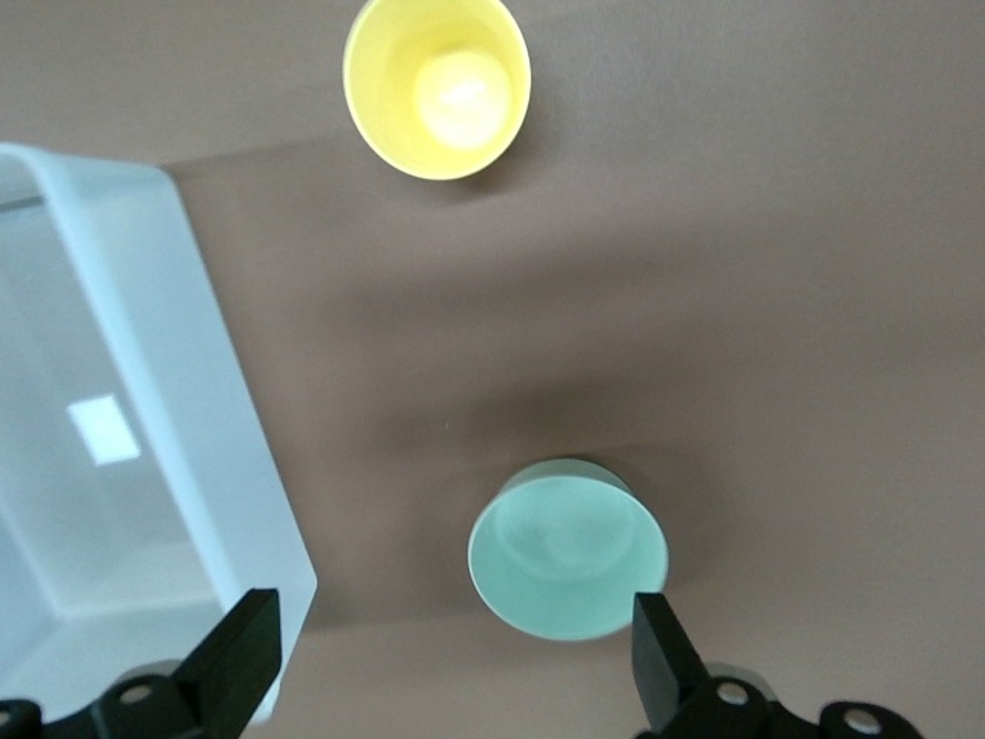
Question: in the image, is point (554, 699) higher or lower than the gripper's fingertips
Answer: lower

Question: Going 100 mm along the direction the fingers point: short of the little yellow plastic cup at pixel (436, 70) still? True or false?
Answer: true

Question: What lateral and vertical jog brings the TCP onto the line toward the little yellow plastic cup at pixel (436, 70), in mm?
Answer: 21 mm left; 204 mm up

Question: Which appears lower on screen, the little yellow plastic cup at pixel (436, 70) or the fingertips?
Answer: the fingertips

